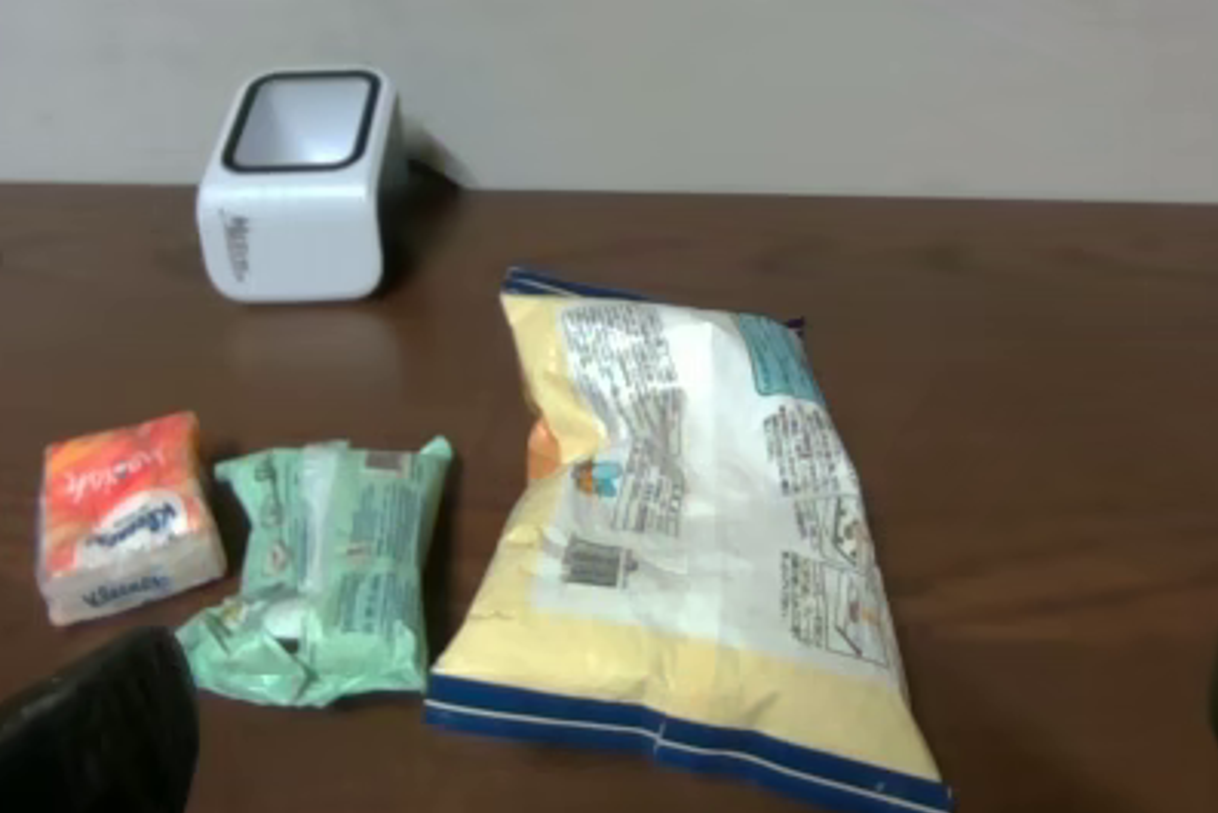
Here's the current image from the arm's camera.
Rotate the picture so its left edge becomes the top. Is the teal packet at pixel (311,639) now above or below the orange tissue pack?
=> Below.
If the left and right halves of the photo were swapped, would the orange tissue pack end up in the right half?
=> Yes.
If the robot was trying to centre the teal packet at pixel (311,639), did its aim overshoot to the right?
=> Yes.
